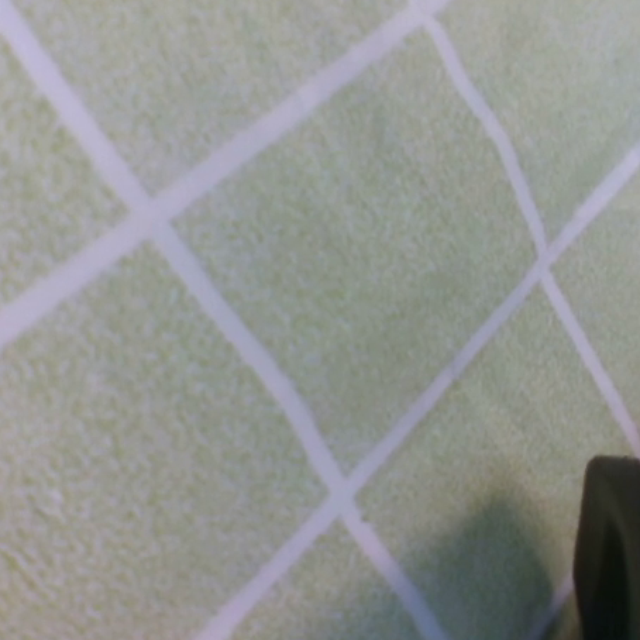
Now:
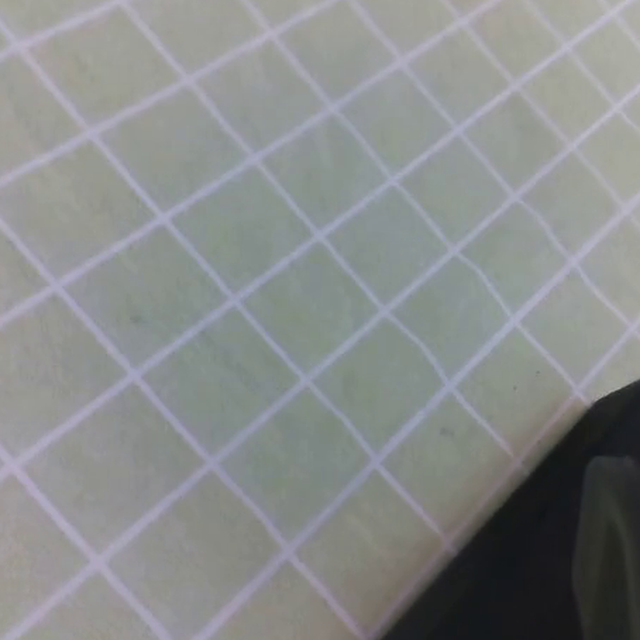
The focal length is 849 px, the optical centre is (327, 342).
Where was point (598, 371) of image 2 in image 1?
out of view
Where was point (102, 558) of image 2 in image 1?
out of view
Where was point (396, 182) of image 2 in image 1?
out of view
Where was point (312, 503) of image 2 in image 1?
[399, 366]
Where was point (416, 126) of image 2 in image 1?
out of view
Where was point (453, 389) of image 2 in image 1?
out of view
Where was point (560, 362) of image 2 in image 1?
out of view
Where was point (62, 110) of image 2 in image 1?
out of view
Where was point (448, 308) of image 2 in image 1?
out of view
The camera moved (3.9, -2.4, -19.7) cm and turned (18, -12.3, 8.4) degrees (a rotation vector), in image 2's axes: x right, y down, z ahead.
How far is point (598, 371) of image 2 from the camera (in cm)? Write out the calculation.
Match in image 1: out of view, so can't triangulate
Estimated depth ≈ 36.1 cm
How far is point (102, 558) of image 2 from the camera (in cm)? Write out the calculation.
Match in image 1: out of view, so can't triangulate
Estimated depth ≈ 26.1 cm
